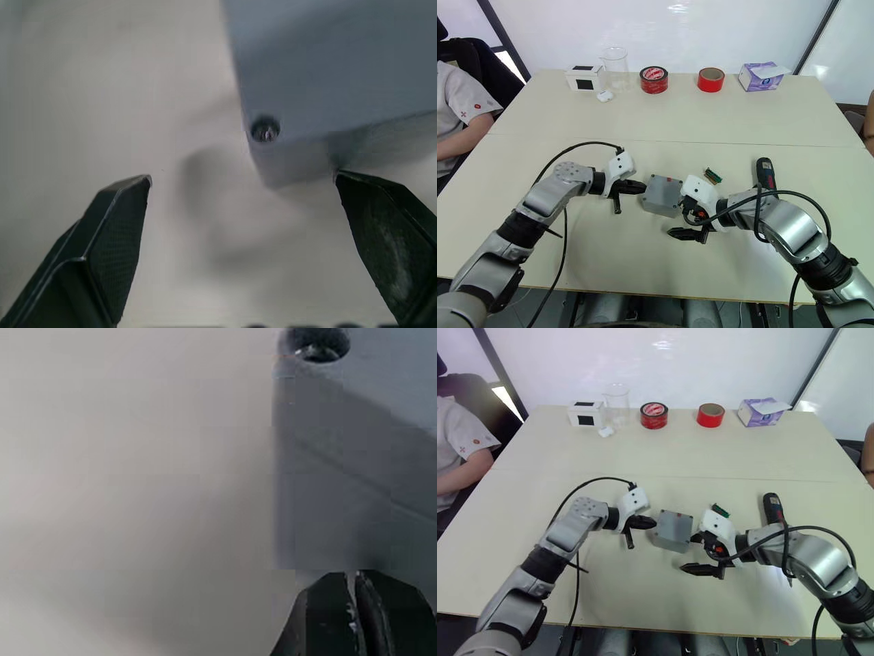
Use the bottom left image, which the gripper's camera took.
Farther one, the surface at (303, 564) or the surface at (333, 379)?
[A] the surface at (333, 379) [B] the surface at (303, 564)
[B]
Farther one, the surface at (371, 580) or the surface at (102, 606)?
[A] the surface at (102, 606) [B] the surface at (371, 580)
[A]
Along the viewing direction, how far away is the surface at (315, 526)?
[A] 3.9 cm [B] 9.0 cm [C] 13.7 cm [D] 6.0 cm
[B]
I want to know how far the surface at (421, 543) is from the camera.
[A] 4.9 cm [B] 7.6 cm
[B]
Let me know the depth of the surface at (296, 643).
[A] 3.6 cm [B] 7.2 cm
[B]
